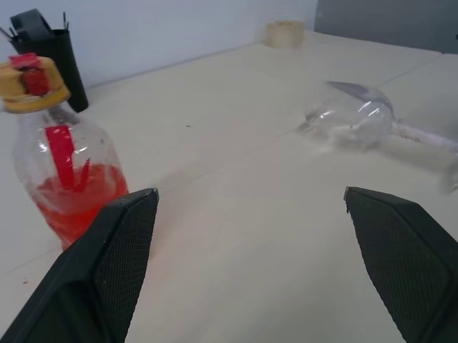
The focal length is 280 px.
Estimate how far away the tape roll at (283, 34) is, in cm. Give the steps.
Physical size ≈ 9.6 cm
Edges: (266, 34), (303, 34)
Size in pixels = 303 - 266 = 37 px
Distance = focal length × physical size / size in pixels = 280 × 9.6 / 37 = 72.6 cm
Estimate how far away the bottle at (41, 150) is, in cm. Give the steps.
Physical size ≈ 5.1 cm
Edges: (15, 167), (88, 121)
Size in pixels = √((88 - 15)² + (167 - 121)²) = 86 px
Distance = focal length × physical size / size in pixels = 280 × 5.1 / 86 = 16.6 cm
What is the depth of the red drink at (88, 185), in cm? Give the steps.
Physical size ≈ 5.6 cm
Edges: (46, 221), (112, 166)
Size in pixels = √((112 - 46)² + (221 - 166)²) = 86 px
Distance = focal length × physical size / size in pixels = 280 × 5.6 / 86 = 18.2 cm
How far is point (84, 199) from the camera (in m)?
0.172
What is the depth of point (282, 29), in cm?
69.5
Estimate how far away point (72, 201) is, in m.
0.170
